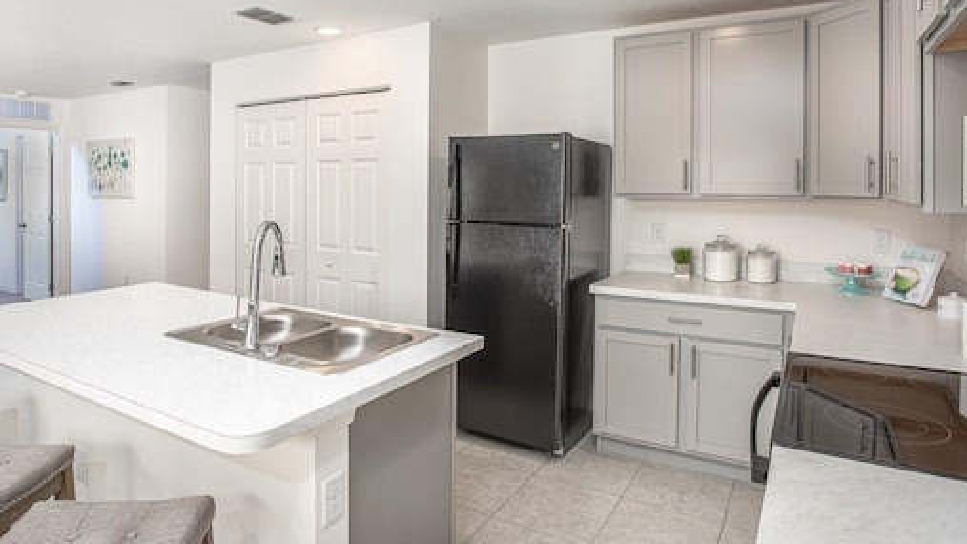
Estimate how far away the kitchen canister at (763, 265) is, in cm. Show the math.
Edges: (761, 245), (761, 284)
Real size ≈ 20.2 cm
Apparent size = 284 − 245 = 39 px
Focal length ≈ 600 px
Distance from the camera = focal length × real size / apparent size = 600 × 20.2 / 39 = 310.8 cm
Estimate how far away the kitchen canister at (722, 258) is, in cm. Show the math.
Edges: (722, 234), (722, 282)
Real size ≈ 25.4 cm
Apparent size = 282 − 234 = 48 px
Distance from the camera = focal length × real size / apparent size = 600 × 25.4 / 48 = 317.5 cm
